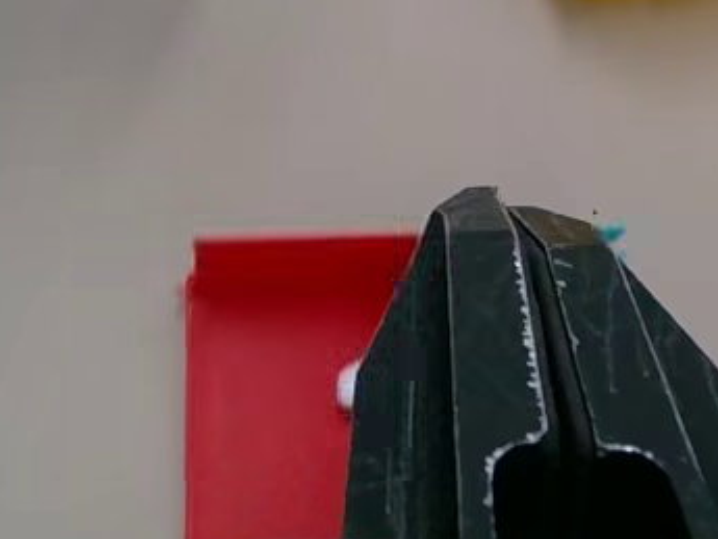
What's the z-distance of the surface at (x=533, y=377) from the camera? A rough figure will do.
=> 61 millimeters
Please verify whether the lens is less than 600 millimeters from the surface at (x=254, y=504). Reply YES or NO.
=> YES
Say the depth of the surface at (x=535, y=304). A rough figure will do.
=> 67 millimeters
